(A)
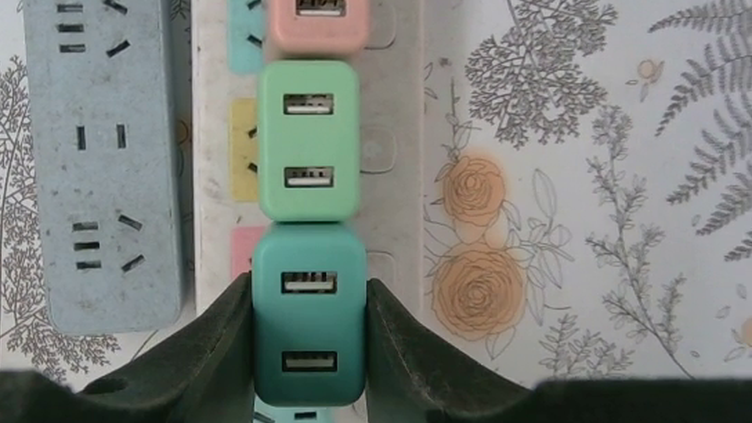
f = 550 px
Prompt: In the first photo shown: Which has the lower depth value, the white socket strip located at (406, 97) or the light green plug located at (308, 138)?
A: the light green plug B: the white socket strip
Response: A

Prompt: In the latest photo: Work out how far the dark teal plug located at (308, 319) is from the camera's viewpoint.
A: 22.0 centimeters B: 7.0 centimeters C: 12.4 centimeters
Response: C

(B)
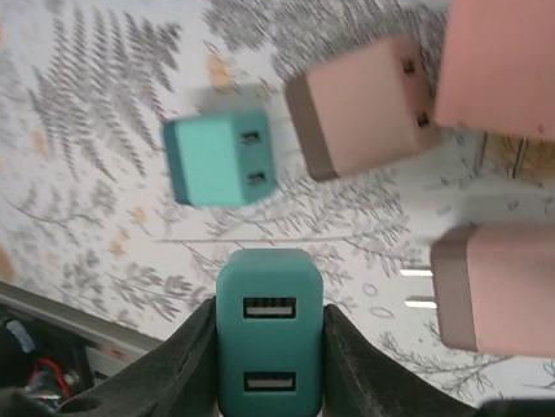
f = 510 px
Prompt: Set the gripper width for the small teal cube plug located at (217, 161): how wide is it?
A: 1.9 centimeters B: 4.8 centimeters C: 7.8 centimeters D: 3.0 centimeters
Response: B

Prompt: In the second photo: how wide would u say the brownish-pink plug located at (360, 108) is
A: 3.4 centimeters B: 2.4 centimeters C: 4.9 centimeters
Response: C

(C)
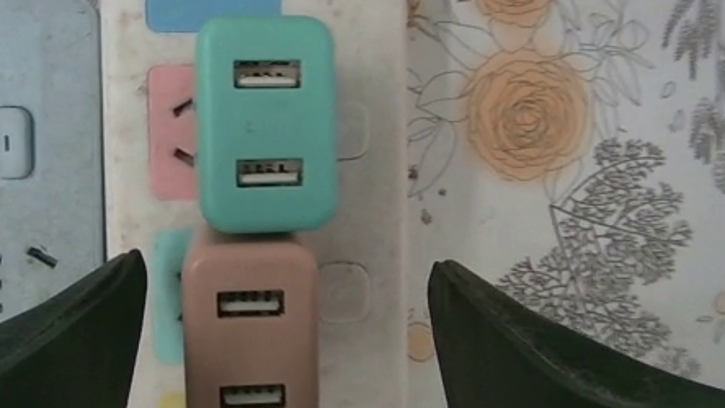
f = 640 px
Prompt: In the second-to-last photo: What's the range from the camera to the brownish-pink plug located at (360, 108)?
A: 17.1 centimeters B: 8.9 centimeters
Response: A

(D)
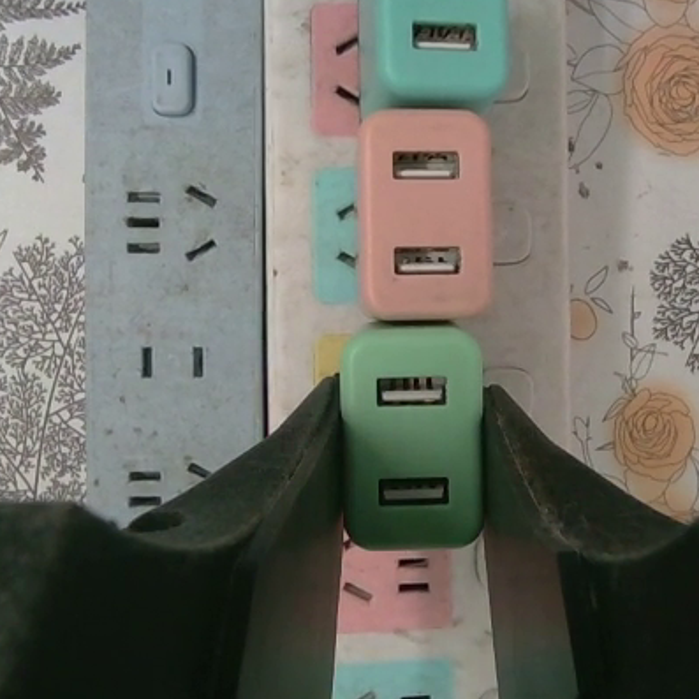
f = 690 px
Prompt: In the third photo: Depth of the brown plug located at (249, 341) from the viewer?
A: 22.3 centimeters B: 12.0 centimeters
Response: B

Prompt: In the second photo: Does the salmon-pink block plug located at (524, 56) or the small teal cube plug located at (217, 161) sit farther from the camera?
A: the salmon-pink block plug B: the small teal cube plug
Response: B

